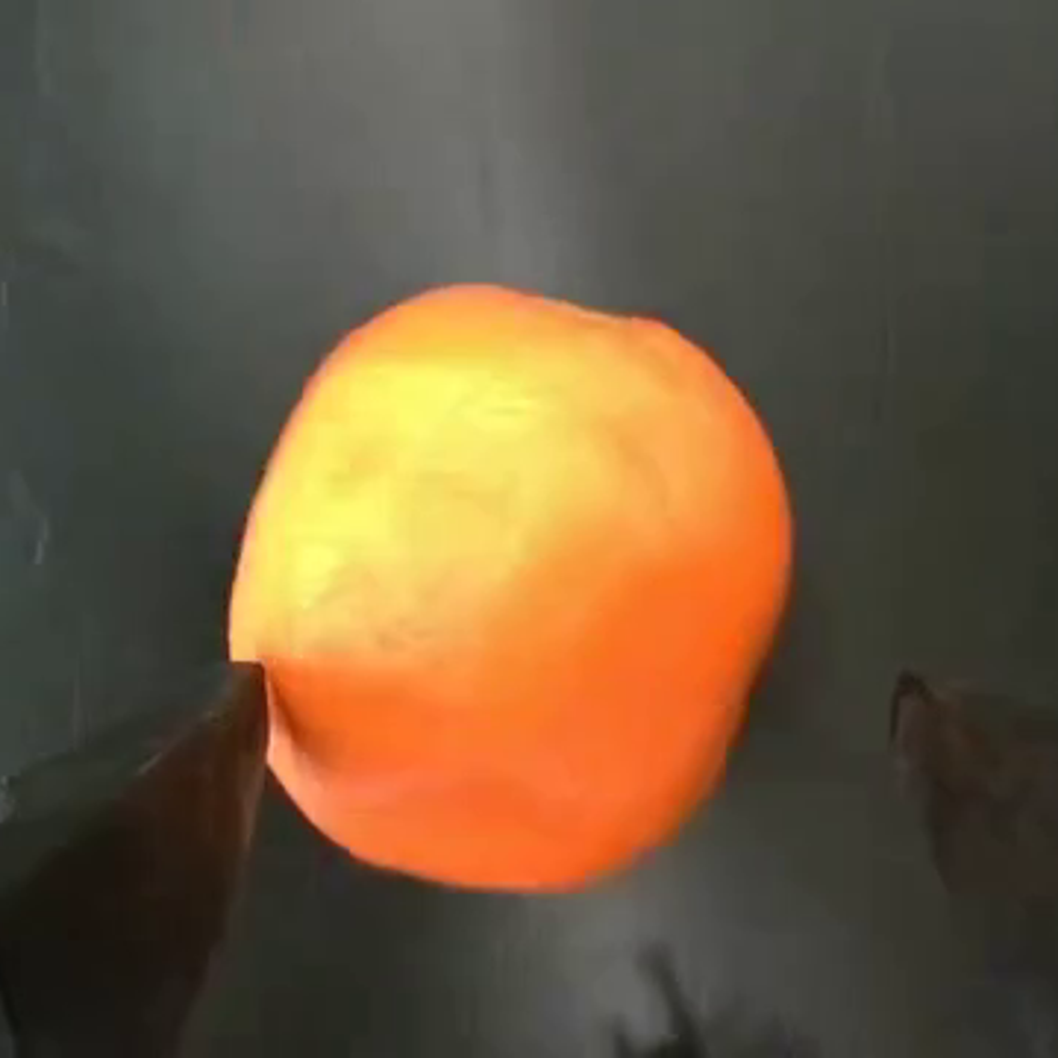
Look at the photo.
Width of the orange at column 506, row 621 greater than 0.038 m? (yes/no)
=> yes
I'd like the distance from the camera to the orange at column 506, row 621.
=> 3.7 in
